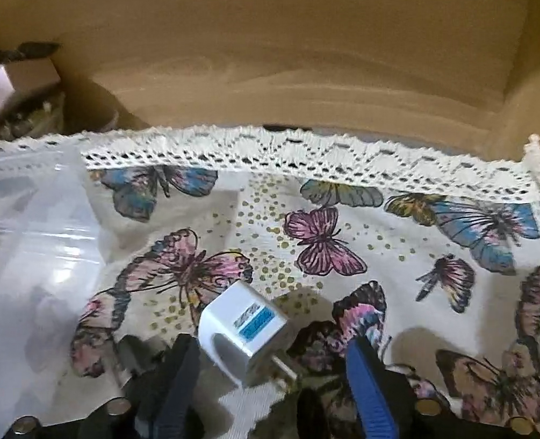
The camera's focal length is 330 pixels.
Query: Is pixel (230, 49) more remote from the camera than the small dark disc located at (315, 425)? (yes/no)
Result: yes
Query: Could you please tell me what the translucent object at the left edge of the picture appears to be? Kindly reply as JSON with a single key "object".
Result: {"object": "a clear plastic container"}
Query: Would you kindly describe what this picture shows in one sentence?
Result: A small white object with a blue patch on top sits on a white cloth printed with colourful butterflies and edged with lace, with a translucent container at the left, a wooden surface behind, and dark gripper parts at the bottom.
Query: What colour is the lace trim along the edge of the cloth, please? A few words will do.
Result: White or off-white
Query: What's the camera's distance to the point located at (245, 331) (centimeters)? No need to be exact.
Result: 12
Query: Let me know how far beyond pixel (134, 424) pixel (362, 140) sits along the viewing direction. Answer in centimeters. No need to be exact.
Result: 16
